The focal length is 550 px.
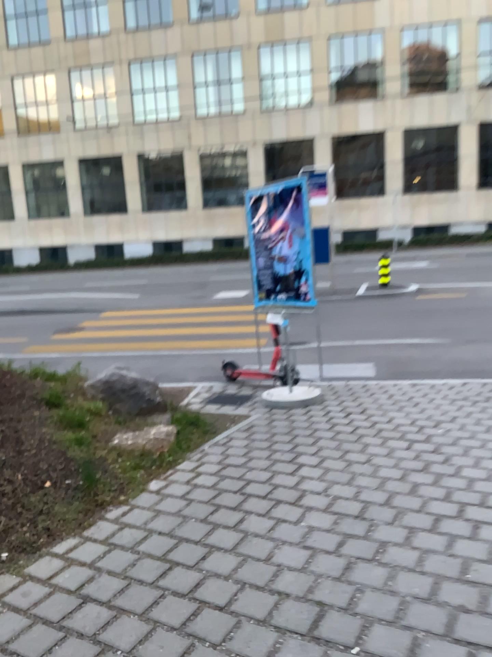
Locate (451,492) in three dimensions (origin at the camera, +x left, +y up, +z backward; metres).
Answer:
(-1.24, -1.03, -3.32)

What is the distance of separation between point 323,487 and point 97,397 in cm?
217

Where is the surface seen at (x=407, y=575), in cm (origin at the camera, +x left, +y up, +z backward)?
(-74, -116, -252)

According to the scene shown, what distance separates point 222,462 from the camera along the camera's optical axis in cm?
397

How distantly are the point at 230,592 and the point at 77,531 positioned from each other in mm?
1050

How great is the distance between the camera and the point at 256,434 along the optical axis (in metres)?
4.61

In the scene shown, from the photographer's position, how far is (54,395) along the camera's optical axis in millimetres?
4520

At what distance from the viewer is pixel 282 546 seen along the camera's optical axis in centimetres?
282

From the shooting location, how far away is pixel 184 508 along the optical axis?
3.28 m

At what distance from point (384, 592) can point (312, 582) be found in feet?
1.05

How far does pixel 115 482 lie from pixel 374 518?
161cm

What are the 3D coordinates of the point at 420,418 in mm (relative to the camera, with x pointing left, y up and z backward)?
(-1521, -840, -4777)

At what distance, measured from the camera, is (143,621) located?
232 cm

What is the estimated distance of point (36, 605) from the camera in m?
2.46

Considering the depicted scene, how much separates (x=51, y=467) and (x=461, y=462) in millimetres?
2745

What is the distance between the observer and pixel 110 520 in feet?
10.4

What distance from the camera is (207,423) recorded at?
490 centimetres
